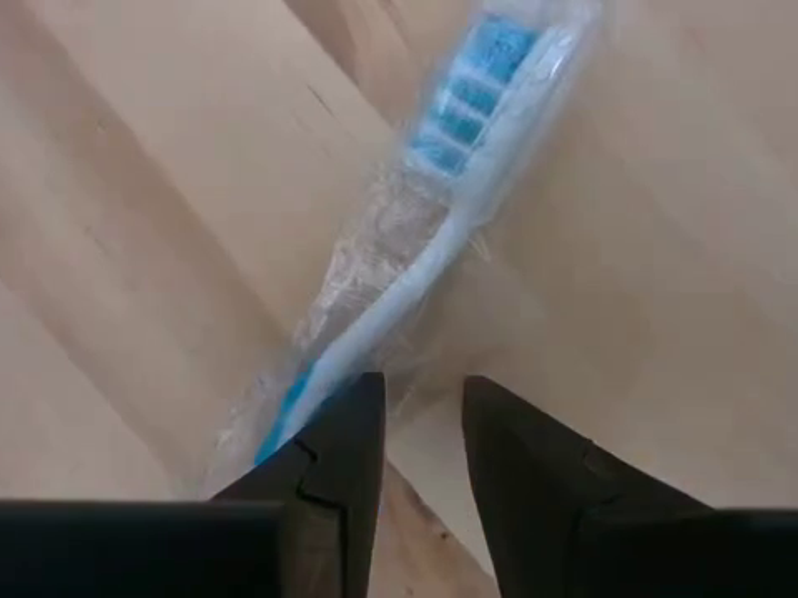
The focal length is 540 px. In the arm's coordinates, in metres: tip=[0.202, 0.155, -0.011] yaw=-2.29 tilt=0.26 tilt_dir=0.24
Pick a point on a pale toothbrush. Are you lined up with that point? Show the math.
Pale toothbrush: pixel (404, 284)
Going straight down, the gripper lands at: (439, 390)
Gap right in the picture ≈ -0.006 m
Gap up in the picture ≈ 0.024 m
Picture right, in the arm's axes = (cos(yaw), sin(yaw)) = (cos(-2.29), sin(-2.29)) = (-0.659, -0.752)
Picture up, in the arm's axes = (-sin(yaw), cos(yaw)) = (0.752, -0.659)
Move = gap right * picture right + gap up * picture up = -0.006 * (-0.659, -0.752) + 0.024 * (0.752, -0.659) = (0.022, -0.011) m
Target = tip + move = (0.202, 0.155) + (0.022, -0.011) = (0.224, 0.144) m
Distance to move = sqrt(0.022^2 + (-0.011)^2) = 0.025 m
Lined up (within 0.02 m)? 0.025 >= 0.02, so no
